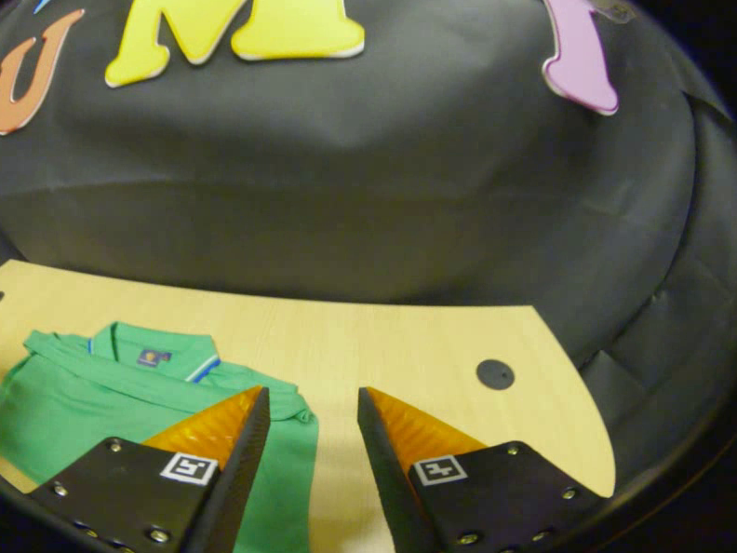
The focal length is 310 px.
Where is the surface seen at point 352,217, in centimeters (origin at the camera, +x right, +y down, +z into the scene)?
(-1.9, -8.2, 35.9)

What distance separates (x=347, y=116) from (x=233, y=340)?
327 millimetres

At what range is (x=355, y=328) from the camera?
0.386 m

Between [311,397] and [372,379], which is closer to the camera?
[311,397]

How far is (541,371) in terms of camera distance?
33.4cm

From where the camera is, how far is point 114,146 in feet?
0.846

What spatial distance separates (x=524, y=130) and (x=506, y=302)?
307mm

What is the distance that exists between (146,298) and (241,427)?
38.8 centimetres

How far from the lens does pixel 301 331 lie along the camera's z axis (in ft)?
1.202

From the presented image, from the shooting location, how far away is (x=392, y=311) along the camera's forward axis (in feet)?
1.408

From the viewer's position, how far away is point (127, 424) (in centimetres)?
18.7

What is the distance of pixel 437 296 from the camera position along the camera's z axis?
45.4 centimetres

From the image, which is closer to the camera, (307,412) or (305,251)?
(307,412)

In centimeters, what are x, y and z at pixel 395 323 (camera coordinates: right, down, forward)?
(3.9, 7.3, 40.6)

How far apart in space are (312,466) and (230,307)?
0.270 m

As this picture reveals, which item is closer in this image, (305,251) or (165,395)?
(165,395)

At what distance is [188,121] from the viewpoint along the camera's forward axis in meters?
0.263

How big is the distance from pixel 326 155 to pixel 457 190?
16.5 cm

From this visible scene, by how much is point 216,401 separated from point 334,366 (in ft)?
0.452

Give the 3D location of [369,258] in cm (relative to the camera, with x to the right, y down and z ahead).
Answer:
(0.2, -2.7, 40.0)

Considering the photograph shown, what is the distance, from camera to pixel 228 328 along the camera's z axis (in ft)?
1.144
